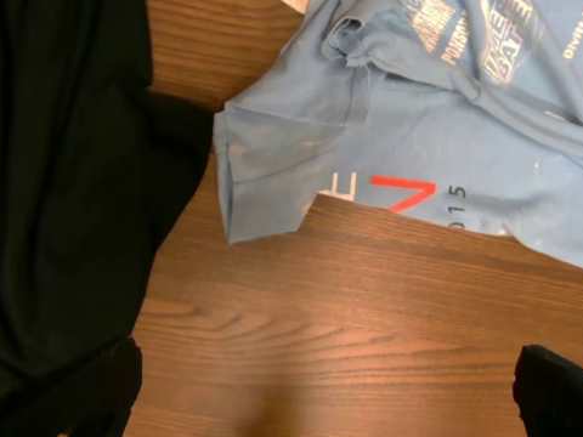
Starting from the current fingertip position, how should the arm move in the gripper frame to reach the fabric at (497, 117), in centimetres?
=> 13.1 to the right, then 0.9 up, then 24.3 forward
Tell me the sideways distance I'd have to cover to line up with the black garment at (74, 151). In centimetres, please.
=> 19.4 to the left
What distance along the pointing axis separates the jaws from the black garment at (74, 151), in centimetres? Digits only.
=> 21.9
